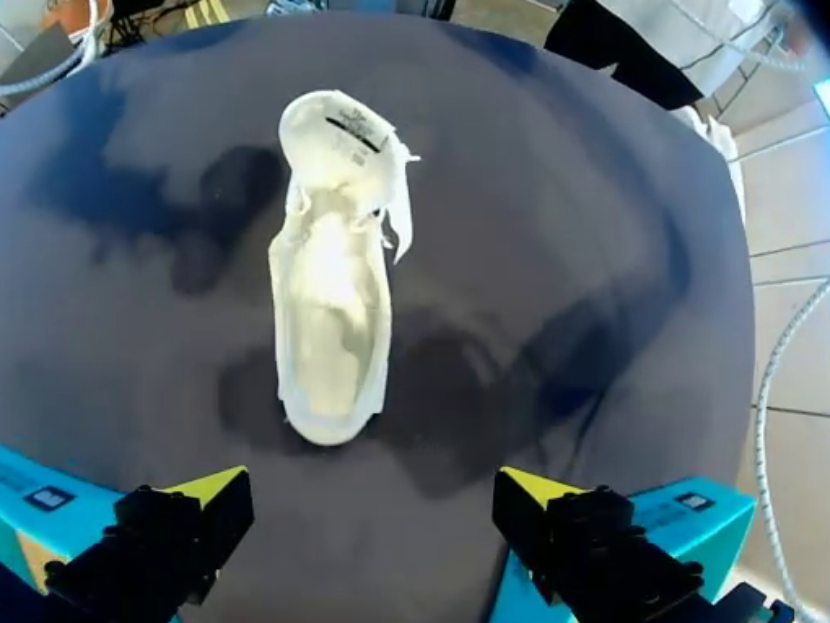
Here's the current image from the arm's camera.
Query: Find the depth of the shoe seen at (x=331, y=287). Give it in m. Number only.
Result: 0.215
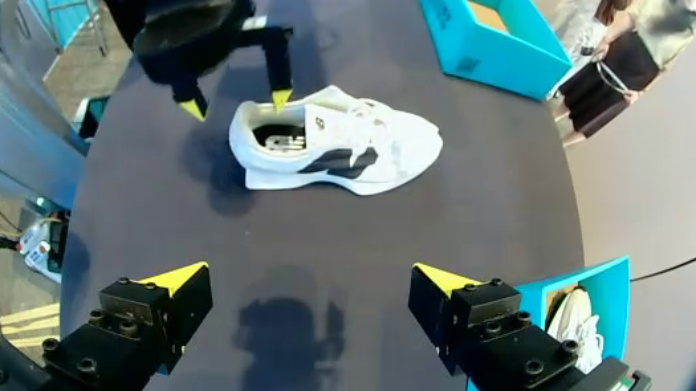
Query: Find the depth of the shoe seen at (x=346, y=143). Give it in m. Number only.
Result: 0.319
